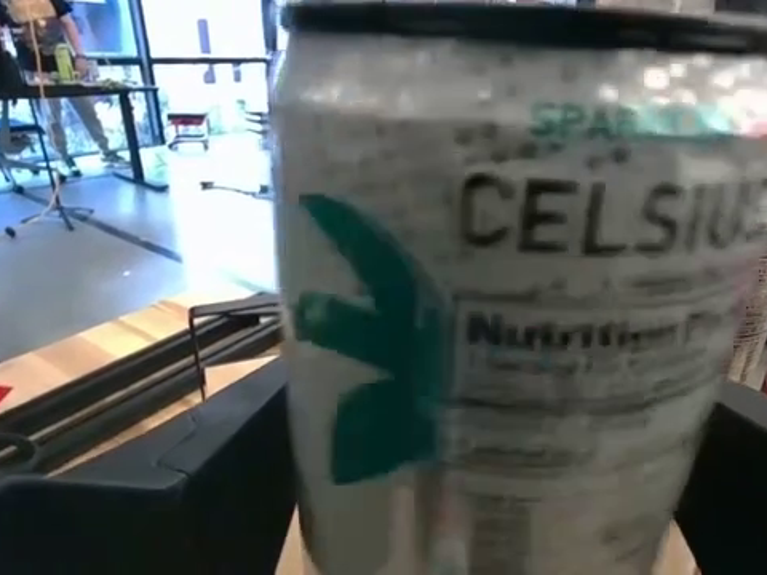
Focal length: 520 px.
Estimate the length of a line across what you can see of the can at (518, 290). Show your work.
Actual size ≈ 5.8 cm
Edges: (278, 285), (743, 295)
Size in pixels = sqrt((743 - 278)^2 + (295 - 285)^2) = 465 px
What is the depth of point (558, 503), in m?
0.07
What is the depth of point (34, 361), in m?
0.51
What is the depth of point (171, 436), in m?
0.07
